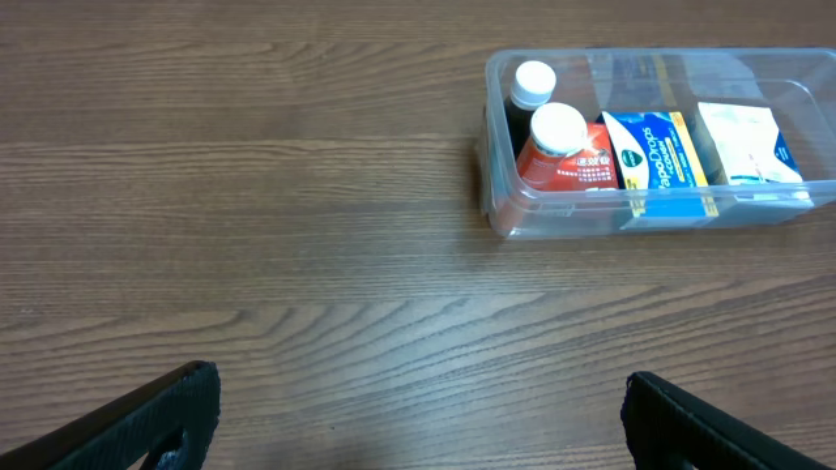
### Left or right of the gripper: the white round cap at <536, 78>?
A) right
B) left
A) right

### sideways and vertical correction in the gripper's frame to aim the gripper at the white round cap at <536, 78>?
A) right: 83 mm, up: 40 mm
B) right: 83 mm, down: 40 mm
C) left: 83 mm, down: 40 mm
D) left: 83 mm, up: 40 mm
A) right: 83 mm, up: 40 mm

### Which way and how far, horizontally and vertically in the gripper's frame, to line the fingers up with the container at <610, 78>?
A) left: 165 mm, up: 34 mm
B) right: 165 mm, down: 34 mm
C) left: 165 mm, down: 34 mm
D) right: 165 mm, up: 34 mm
D) right: 165 mm, up: 34 mm

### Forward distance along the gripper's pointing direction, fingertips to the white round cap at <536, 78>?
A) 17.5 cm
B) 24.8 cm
B) 24.8 cm

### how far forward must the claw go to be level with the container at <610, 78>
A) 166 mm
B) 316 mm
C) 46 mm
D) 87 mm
B) 316 mm

